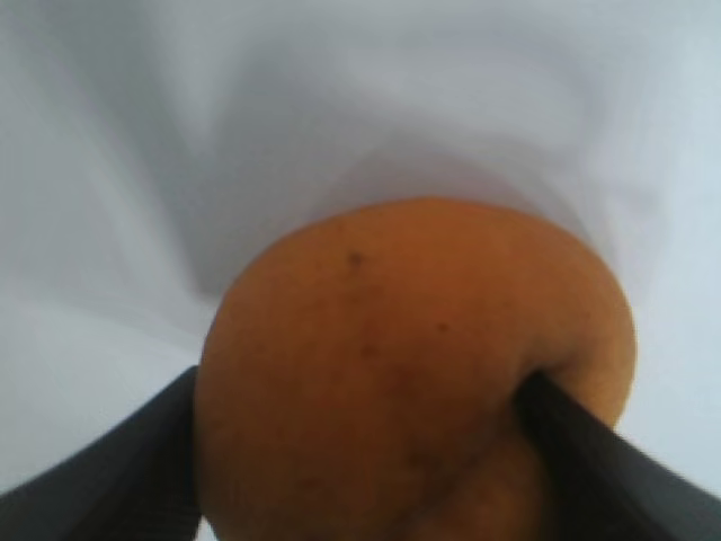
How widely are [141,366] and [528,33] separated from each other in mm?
123

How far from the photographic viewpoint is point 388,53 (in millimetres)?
113

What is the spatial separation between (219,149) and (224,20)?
0.085ft

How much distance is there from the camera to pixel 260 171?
12.7 cm

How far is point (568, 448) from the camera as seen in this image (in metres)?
0.087

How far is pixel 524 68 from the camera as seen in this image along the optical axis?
11.2 centimetres

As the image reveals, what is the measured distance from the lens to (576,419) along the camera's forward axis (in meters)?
0.097

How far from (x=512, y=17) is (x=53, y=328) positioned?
13.2 centimetres

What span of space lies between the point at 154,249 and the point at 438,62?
0.256 feet

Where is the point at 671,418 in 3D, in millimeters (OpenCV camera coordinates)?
(76, 40, 144)

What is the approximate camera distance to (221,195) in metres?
0.130

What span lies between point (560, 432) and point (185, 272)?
9.2cm

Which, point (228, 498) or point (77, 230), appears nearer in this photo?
point (228, 498)

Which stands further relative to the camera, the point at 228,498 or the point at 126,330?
the point at 126,330

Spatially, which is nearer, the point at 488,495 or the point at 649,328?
the point at 488,495

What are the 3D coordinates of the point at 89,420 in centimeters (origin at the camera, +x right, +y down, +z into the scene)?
(-7.8, 4.6, 16.5)

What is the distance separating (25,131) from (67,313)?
1.85 inches

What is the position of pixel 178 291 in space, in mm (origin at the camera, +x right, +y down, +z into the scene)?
(-46, 8, 143)

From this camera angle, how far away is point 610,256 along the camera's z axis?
127 millimetres

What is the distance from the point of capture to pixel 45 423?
0.167 metres

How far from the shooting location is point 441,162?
12.2 centimetres
